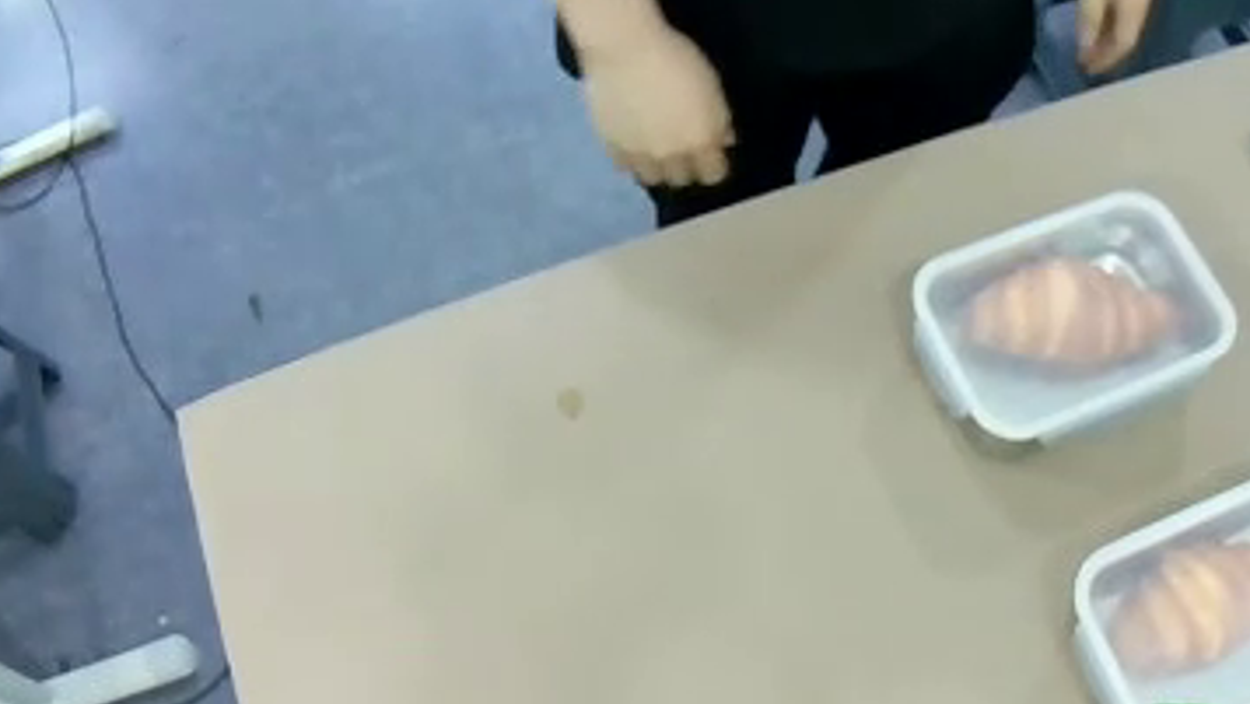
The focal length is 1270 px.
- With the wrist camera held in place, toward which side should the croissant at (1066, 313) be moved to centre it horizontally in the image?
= left
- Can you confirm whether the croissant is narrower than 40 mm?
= no
